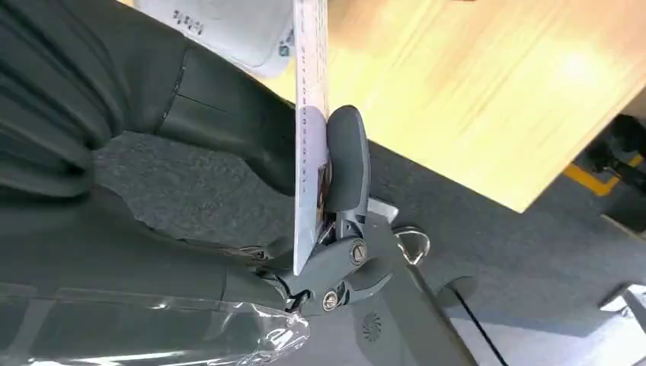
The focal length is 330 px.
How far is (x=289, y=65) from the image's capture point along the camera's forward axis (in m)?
0.31

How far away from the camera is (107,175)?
106.6cm

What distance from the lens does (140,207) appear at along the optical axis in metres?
1.16

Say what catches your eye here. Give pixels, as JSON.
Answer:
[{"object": "card", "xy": [311, 114]}]

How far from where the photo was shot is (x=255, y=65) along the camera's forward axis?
29.7 centimetres
